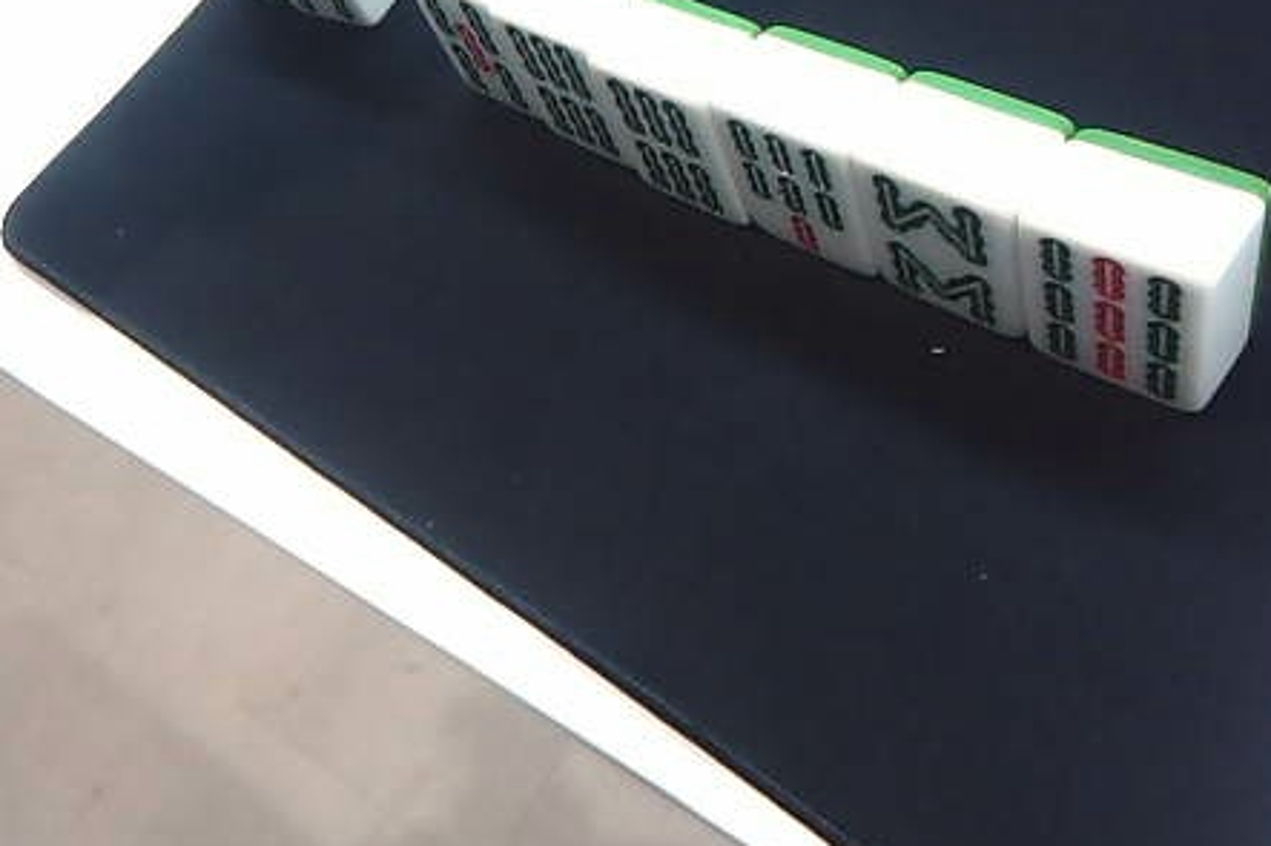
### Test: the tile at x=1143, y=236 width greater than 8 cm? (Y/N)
N.

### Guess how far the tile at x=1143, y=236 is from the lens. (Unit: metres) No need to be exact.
~0.21 m.

